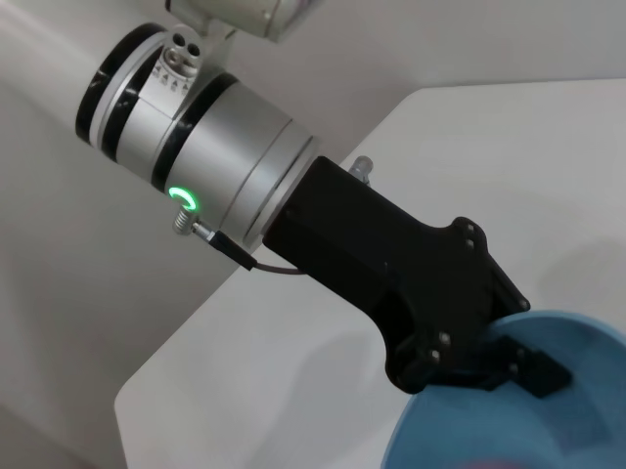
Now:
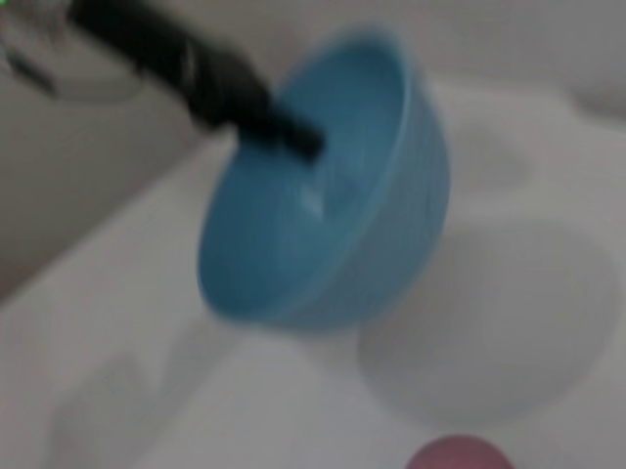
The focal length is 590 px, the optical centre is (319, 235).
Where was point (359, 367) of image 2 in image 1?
hidden
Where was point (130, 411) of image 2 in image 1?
[301, 415]
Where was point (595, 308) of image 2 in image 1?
out of view
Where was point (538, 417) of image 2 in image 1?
out of view
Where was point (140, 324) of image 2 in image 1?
[296, 342]
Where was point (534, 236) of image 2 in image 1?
out of view
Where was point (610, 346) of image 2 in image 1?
out of view
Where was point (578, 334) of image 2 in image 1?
out of view
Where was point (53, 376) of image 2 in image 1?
[229, 394]
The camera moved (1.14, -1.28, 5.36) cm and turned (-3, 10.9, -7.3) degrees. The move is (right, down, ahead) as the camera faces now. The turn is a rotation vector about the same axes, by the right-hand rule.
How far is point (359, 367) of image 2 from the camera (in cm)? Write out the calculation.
Match in image 1: hidden, so can't triangulate
Depth ≈ 36.5 cm
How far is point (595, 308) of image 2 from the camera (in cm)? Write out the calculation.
Match in image 1: out of view, so can't triangulate
Depth ≈ 32.3 cm
